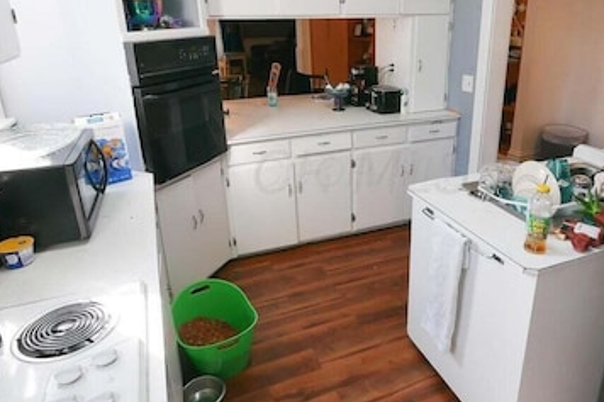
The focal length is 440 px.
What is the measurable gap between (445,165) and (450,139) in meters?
0.20

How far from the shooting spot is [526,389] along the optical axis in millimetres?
1465

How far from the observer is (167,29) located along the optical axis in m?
2.29

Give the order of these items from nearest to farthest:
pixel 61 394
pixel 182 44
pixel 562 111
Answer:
1. pixel 61 394
2. pixel 182 44
3. pixel 562 111

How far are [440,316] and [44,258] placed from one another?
1.43 metres

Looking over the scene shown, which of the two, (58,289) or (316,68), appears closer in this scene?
(58,289)

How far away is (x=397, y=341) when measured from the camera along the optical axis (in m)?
2.26

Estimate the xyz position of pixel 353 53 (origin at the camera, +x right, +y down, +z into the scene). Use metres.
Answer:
(0.65, -1.79, 5.08)

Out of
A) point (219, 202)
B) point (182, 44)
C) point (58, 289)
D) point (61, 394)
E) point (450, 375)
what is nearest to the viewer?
point (61, 394)

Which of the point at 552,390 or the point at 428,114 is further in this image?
the point at 428,114

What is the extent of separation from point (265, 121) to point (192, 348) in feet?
5.23

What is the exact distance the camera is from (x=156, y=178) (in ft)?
7.60

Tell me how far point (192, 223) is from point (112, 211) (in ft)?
2.46

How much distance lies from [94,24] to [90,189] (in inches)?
32.5

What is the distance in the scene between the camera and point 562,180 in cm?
160

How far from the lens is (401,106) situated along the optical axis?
122 inches

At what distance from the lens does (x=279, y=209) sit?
2.95 metres

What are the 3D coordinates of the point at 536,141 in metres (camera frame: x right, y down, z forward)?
(2.57, -0.65, 4.37)

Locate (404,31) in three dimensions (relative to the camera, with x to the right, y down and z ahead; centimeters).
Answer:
(76, -123, 298)

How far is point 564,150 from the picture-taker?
4.02m

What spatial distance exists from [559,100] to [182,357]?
432cm

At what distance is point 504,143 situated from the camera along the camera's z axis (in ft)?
15.2

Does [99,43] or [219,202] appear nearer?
[99,43]
